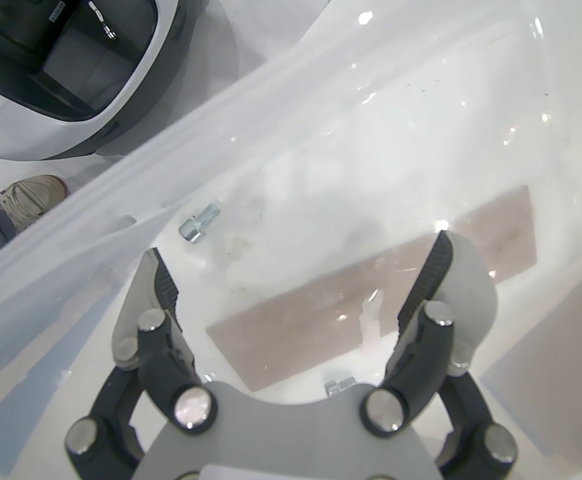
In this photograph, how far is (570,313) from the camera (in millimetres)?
184

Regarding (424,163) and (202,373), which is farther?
(202,373)

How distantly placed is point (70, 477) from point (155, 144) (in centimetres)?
31.3

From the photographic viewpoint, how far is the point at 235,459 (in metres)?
0.053

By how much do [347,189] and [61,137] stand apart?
1.760ft

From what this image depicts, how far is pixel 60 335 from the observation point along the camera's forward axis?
0.154 m

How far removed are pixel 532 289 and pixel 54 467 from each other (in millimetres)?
421

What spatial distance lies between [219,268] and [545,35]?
0.216 m

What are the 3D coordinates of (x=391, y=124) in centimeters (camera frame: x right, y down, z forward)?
(5.3, -6.0, 13.1)

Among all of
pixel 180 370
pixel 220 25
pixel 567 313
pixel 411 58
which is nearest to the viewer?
pixel 180 370

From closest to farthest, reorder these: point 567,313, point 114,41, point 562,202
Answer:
1. point 562,202
2. point 567,313
3. point 114,41

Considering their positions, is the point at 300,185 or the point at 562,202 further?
the point at 562,202

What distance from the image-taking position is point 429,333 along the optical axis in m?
0.070

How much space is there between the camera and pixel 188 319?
0.524ft

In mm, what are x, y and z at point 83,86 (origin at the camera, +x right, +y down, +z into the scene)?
(-388, -290, 440)

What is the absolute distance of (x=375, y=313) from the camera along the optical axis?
17.3 cm

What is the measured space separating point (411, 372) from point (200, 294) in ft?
0.402

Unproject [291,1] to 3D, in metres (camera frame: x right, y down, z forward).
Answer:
(0.005, -0.633, 0.636)

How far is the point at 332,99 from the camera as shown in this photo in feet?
0.406

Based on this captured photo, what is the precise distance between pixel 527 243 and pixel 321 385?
0.558 ft

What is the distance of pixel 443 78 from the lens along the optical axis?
0.414ft

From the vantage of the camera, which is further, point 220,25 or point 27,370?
point 220,25

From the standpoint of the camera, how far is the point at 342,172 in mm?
137
